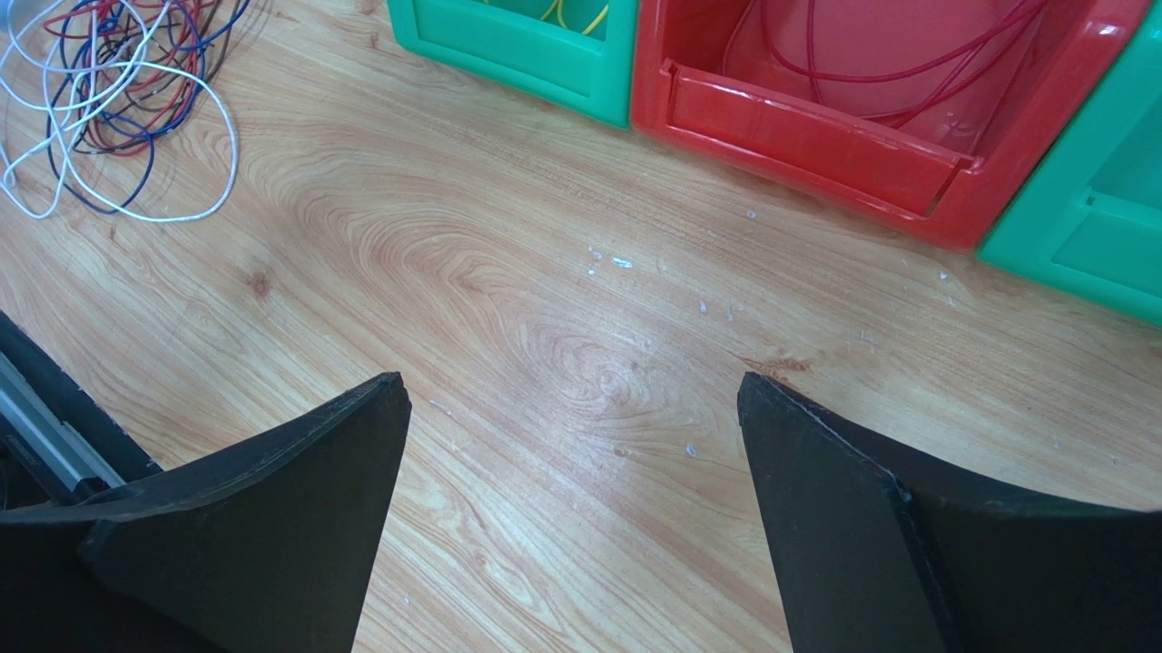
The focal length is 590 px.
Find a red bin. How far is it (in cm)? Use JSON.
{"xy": [720, 87], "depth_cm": 18.9}
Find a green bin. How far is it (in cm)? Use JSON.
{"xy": [1075, 238], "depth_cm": 15.4}
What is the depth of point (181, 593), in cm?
6.6
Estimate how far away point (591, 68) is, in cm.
21.1
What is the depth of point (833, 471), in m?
0.095
